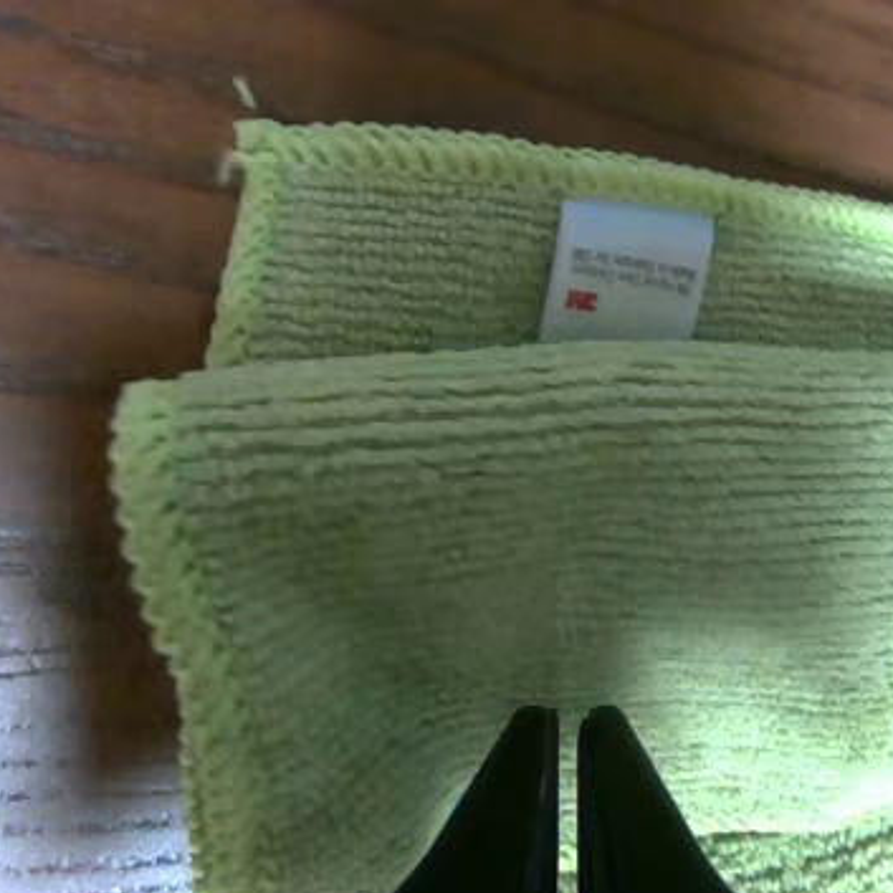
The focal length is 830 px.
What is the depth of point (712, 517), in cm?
9.2
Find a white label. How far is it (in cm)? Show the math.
Location: (631, 269)
Edge pixels: (553, 266), (701, 290)
Span in the image = √((701 − 553)² + (290 − 266)²) = 150 px
Actual span ≈ 1.9 cm
Distance from the camera = focal length × actual span ÷ span in the image = 830 × 1.9 ÷ 150 = 10.5 cm
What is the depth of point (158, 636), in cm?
7.8
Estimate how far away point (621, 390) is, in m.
0.087
